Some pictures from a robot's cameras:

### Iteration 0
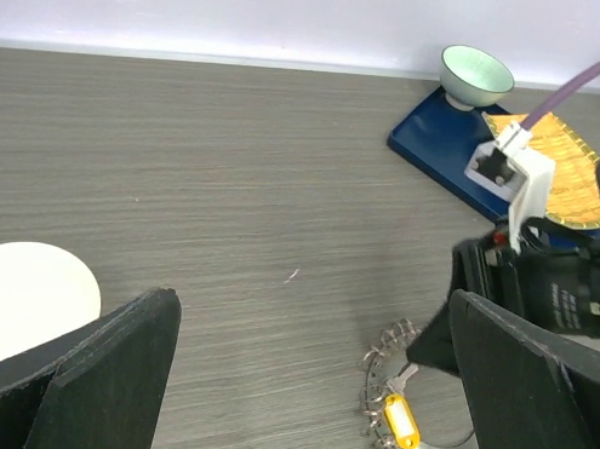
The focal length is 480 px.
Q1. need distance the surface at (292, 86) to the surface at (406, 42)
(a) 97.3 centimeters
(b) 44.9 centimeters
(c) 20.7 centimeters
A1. (c) 20.7 centimeters

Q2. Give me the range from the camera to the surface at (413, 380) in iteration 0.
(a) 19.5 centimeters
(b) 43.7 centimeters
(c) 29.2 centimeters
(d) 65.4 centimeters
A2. (b) 43.7 centimeters


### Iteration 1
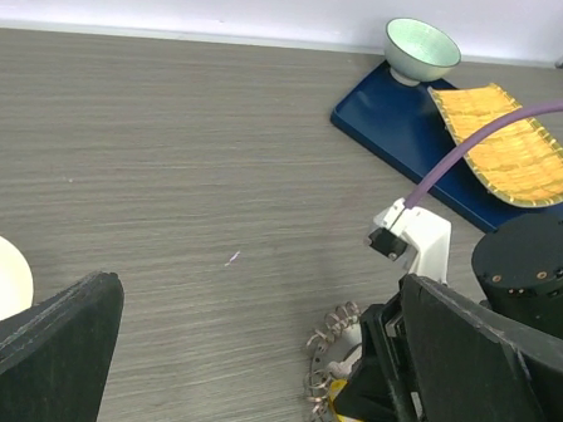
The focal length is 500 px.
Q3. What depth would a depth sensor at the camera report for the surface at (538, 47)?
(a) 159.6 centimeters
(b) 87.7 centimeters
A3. (b) 87.7 centimeters

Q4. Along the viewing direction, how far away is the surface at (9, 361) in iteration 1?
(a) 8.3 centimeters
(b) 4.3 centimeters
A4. (a) 8.3 centimeters


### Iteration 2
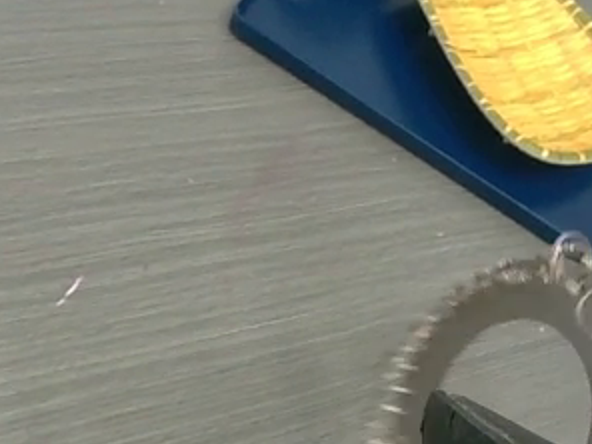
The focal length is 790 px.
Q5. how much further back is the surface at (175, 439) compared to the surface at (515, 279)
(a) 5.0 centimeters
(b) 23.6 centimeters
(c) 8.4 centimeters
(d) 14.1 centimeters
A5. (c) 8.4 centimeters


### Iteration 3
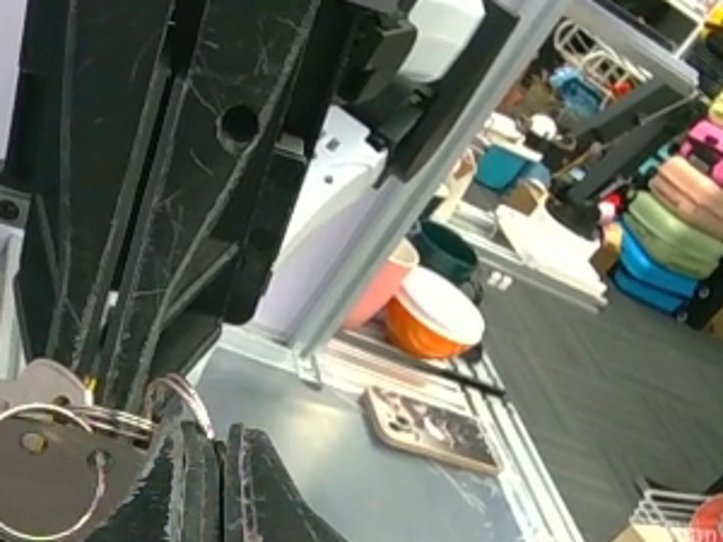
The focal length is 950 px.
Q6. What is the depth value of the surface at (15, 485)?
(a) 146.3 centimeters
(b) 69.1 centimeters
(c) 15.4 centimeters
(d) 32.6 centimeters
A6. (c) 15.4 centimeters

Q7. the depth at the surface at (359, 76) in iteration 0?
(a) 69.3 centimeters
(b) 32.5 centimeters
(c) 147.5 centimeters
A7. (a) 69.3 centimeters

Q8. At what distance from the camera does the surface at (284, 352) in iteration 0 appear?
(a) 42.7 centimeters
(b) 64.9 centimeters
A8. (a) 42.7 centimeters


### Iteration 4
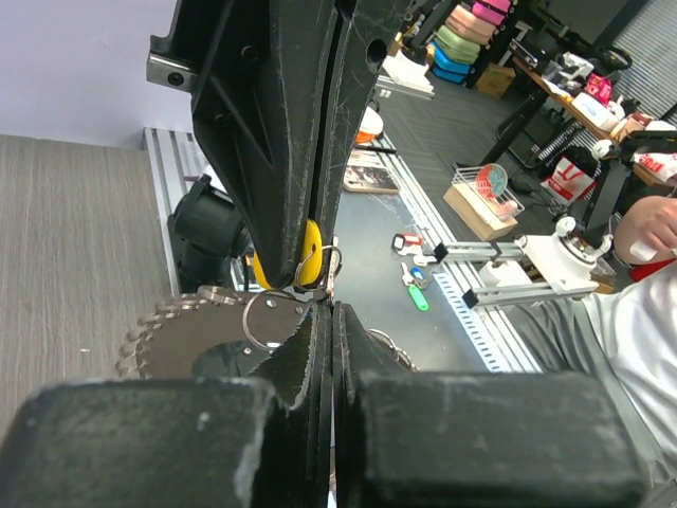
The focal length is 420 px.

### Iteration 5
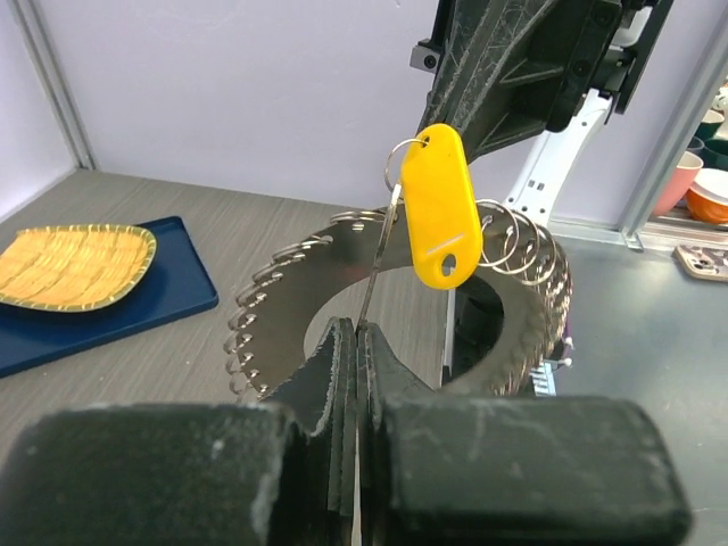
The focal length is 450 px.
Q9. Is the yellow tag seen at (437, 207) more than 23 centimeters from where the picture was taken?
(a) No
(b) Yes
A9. (a) No

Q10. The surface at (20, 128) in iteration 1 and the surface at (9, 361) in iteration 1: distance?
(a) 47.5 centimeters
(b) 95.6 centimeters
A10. (a) 47.5 centimeters

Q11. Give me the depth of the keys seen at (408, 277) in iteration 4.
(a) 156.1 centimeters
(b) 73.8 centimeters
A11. (b) 73.8 centimeters

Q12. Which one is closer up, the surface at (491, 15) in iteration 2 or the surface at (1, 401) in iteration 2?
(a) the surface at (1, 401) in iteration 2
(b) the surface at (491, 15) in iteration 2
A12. (a) the surface at (1, 401) in iteration 2

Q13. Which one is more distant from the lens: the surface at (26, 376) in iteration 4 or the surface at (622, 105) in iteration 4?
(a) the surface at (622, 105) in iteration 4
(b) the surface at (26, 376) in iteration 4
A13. (a) the surface at (622, 105) in iteration 4

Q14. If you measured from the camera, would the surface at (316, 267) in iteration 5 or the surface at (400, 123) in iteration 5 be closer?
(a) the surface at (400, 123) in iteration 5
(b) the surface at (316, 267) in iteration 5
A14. (b) the surface at (316, 267) in iteration 5

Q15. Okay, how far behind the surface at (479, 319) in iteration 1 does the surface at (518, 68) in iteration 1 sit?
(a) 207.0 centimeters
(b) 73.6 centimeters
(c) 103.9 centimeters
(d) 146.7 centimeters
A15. (b) 73.6 centimeters

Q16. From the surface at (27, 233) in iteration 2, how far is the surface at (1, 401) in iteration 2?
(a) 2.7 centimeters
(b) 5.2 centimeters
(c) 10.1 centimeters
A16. (c) 10.1 centimeters

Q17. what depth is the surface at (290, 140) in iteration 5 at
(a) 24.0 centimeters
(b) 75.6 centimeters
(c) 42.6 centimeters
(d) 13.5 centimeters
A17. (b) 75.6 centimeters

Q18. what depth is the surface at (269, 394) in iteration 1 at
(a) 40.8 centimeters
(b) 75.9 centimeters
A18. (a) 40.8 centimeters

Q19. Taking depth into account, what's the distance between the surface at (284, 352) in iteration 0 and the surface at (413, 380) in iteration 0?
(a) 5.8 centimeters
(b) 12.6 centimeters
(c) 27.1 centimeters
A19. (b) 12.6 centimeters

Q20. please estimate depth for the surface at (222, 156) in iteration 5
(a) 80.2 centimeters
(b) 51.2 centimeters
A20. (a) 80.2 centimeters

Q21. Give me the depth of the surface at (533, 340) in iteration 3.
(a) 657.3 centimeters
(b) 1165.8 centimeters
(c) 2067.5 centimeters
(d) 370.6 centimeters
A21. (d) 370.6 centimeters

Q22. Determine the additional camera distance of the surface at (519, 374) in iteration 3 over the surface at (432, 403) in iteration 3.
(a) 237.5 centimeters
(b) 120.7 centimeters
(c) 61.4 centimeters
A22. (a) 237.5 centimeters

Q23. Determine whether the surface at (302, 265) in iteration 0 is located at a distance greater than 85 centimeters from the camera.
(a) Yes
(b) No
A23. (b) No

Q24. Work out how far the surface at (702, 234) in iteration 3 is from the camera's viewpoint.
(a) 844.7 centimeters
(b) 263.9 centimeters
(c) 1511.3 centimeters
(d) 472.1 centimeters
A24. (d) 472.1 centimeters

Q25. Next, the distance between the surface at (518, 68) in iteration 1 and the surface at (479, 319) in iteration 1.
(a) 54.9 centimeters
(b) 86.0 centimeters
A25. (b) 86.0 centimeters

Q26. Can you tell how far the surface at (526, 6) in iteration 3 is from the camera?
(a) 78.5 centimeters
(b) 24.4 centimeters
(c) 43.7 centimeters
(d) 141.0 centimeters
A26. (a) 78.5 centimeters

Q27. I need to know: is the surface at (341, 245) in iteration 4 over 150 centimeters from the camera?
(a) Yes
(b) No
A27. (b) No

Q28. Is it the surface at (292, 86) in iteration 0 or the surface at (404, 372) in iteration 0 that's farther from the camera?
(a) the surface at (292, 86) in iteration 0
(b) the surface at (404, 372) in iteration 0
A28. (a) the surface at (292, 86) in iteration 0

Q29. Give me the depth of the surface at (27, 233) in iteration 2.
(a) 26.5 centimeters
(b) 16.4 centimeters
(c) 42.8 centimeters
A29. (c) 42.8 centimeters

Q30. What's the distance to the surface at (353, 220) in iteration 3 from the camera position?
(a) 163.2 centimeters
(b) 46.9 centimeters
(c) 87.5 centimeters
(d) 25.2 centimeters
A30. (c) 87.5 centimeters

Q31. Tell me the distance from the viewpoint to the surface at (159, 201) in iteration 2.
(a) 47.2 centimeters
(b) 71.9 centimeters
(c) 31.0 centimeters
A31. (a) 47.2 centimeters

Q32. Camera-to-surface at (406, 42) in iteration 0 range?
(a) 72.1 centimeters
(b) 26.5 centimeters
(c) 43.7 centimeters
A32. (a) 72.1 centimeters

